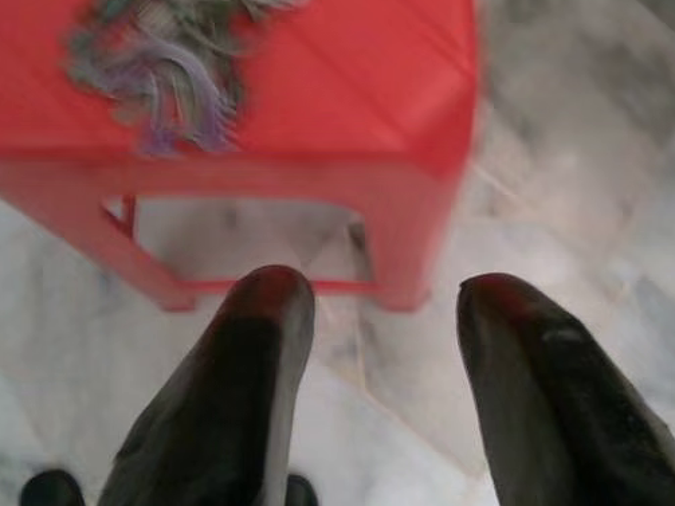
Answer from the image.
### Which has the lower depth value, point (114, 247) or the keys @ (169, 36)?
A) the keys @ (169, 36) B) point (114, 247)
A)

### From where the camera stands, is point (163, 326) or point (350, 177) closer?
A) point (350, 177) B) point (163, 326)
A)

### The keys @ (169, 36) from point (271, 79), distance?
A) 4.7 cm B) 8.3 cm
A)

